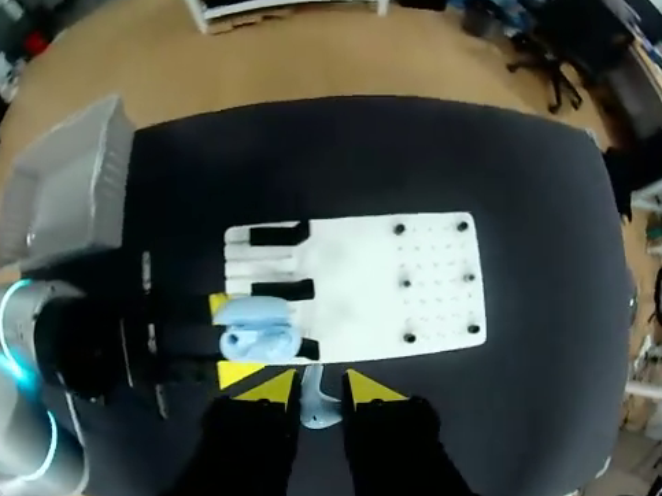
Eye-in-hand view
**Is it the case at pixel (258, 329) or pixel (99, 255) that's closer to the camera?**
It looks like the case at pixel (258, 329) is nearer.

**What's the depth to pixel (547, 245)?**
The camera is 32.4 cm from pixel (547, 245).

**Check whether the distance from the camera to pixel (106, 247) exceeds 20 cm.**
Yes.

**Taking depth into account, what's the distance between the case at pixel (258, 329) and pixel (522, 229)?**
35.0 cm

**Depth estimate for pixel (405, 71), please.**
Depth: 125.6 cm.

